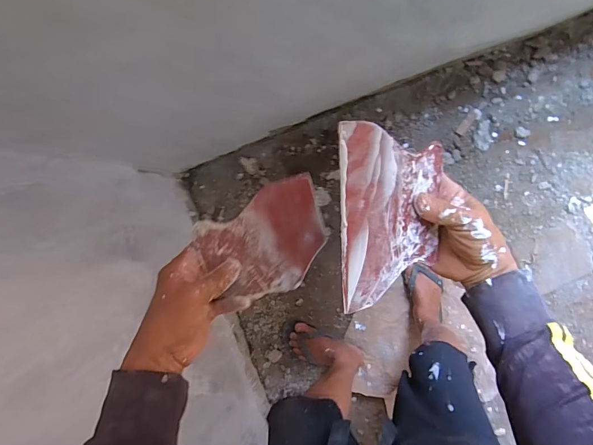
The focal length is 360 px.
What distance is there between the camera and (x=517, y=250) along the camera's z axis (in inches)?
41.43

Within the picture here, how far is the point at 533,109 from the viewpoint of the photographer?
1.011m

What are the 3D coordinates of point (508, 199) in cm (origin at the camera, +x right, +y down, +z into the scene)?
(66.0, -7.3, 105.3)

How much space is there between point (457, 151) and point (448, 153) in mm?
34

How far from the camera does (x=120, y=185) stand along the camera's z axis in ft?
2.922

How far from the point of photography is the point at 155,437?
33.2 centimetres

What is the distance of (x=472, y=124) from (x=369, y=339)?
76.5 centimetres

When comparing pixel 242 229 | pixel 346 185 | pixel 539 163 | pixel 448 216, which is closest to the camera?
pixel 346 185

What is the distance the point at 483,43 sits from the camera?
0.899 m

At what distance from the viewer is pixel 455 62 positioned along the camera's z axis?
100.1 centimetres

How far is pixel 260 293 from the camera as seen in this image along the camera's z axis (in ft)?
1.354

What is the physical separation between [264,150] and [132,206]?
1.529ft

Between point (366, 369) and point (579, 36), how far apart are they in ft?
3.985

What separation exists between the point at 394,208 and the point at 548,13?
886mm

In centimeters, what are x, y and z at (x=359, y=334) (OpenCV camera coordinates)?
(21.8, 37.2, 120.2)

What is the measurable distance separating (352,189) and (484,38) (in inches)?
32.78

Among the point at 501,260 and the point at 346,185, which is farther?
the point at 501,260

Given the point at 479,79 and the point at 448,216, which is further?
the point at 479,79

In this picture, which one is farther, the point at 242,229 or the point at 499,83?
the point at 499,83

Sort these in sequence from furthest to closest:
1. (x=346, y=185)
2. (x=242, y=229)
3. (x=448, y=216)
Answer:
(x=242, y=229)
(x=448, y=216)
(x=346, y=185)

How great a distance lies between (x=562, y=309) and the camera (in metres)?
1.057

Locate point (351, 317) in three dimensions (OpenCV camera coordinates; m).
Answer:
(0.189, 0.316, 1.199)

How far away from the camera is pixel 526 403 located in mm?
311
